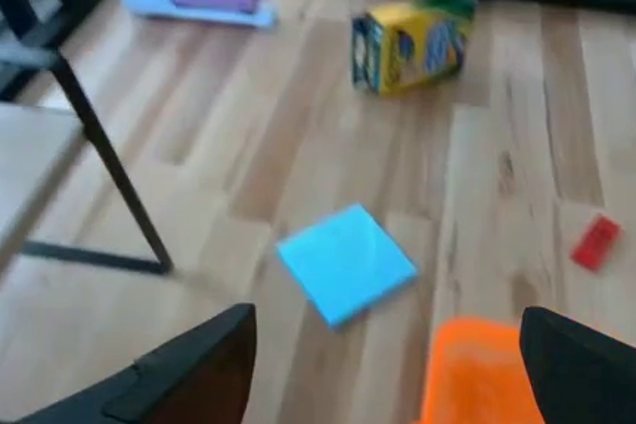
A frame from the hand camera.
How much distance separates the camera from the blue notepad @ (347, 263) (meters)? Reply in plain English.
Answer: Measured from the camera, the blue notepad @ (347, 263) is 0.351 meters away.
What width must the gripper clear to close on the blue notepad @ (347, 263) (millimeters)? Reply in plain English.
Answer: The estimated width of the blue notepad @ (347, 263) is 74 millimeters.
